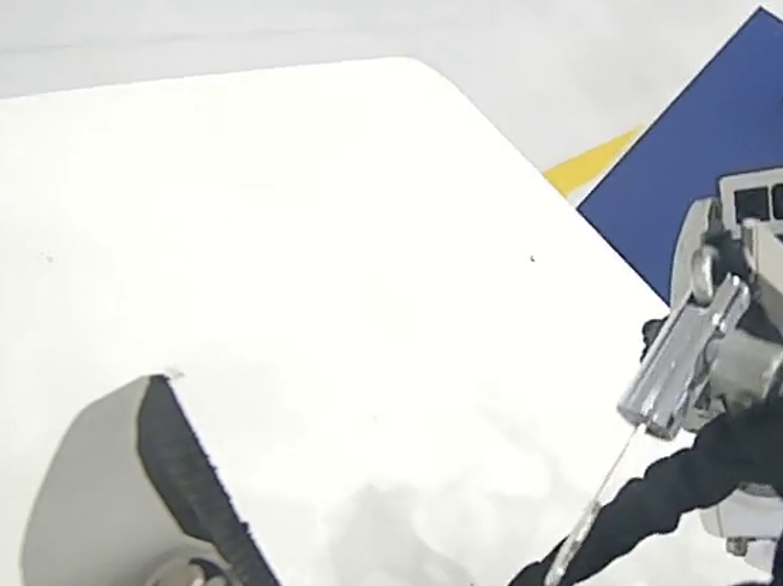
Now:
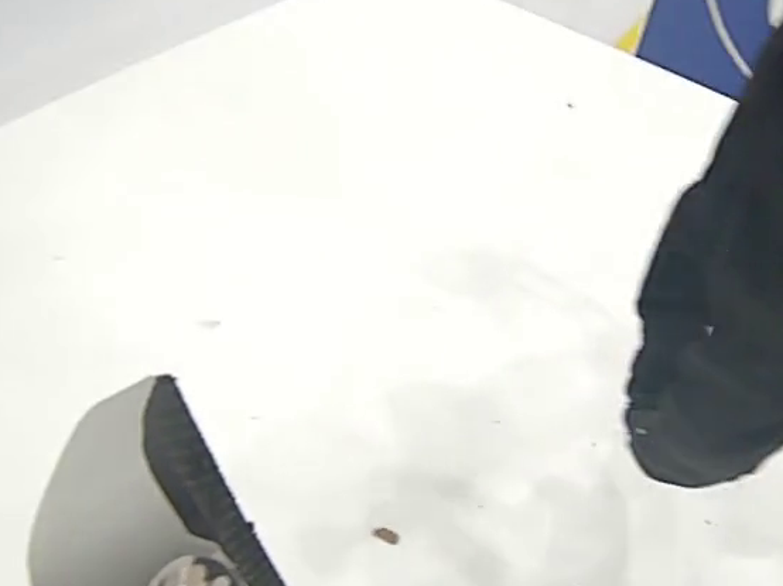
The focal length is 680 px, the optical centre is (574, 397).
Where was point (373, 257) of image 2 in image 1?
[344, 351]
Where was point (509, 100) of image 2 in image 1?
[491, 235]
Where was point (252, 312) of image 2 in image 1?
[228, 372]
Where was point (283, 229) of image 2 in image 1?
[273, 297]
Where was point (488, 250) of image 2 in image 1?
[440, 375]
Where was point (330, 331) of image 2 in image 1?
[291, 411]
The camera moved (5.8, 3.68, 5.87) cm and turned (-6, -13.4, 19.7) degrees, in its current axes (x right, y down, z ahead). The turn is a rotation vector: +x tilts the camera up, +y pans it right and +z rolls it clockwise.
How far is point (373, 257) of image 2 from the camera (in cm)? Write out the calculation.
Same point in image 1: (344, 351)
Lens distortion: small
Corrected for the turn = (344, 351) rotated by (6, 13.4, -19.7) degrees = (494, 335)
Disparity in x = 494 - 373 = 121 px
Pixels from centre = 494 - 574 = -80 px
Depth = (focal length * move right - pixels from centre * move ahead) / disparity = (680 * 5.8 - (-80) * 5.87) / 121 = (3944 - (-469.6)) / 121 = 4413.6 / 121 = 36.5 cm
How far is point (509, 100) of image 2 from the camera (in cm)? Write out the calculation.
Same point in image 1: (491, 235)
Lens distortion: small
Corrected for the turn = (491, 235) rotated by (6, 13.4, -19.7) degrees = (584, 172)
Disparity in x = 584 - 509 = 75 px
Pixels from centre = 584 - 574 = 10 px
Depth = (focal length * move right - pixels from centre * move ahead) / disparity = (680 * 5.8 - 10 * 5.87) / 75 = (3944 - 58.7) / 75 = 3885.3 / 75 = 51.8 cm
